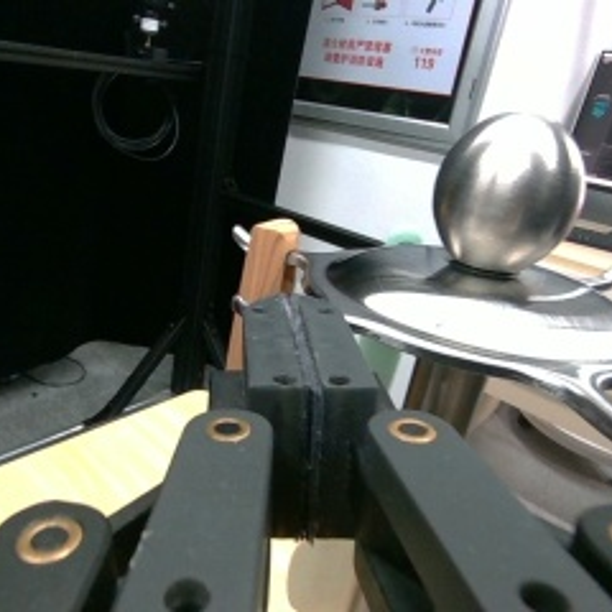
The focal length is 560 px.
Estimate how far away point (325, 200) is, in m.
1.662
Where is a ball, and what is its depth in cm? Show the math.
Position in the image: (506, 192)
Edge pixels: (456, 142), (557, 243)
Apparent span = sqrt((557 - 456)^2 + (243 - 142)^2) = 143 px
Actual span ≈ 3.1 cm
Distance from the camera = focal length * actual span / apparent span = 560 * 3.1 / 143 = 12.1 cm
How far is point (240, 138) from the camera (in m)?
1.551
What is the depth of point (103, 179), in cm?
154.5
